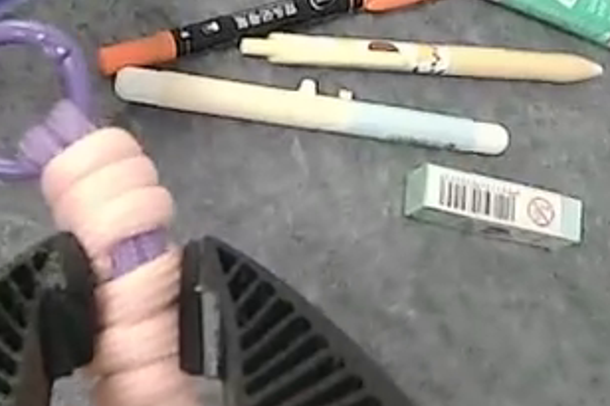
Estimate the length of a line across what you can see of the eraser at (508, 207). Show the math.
Actual size ≈ 6.1 cm
Edge pixels: (404, 186), (581, 223)
Size in the image = √((581 - 404)² + (223 - 186)²) = 181 px
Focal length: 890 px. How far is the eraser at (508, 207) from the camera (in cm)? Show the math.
Depth = focal length × actual size / size in the image = 890 × 6.1 / 181 = 30.0 cm
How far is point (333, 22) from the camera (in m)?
0.33
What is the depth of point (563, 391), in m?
0.30
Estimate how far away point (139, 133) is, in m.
0.29
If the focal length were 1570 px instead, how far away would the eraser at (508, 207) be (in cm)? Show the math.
Depth = focal length × actual size / size in the image = 1570 × 6.1 / 181 = 52.9 cm
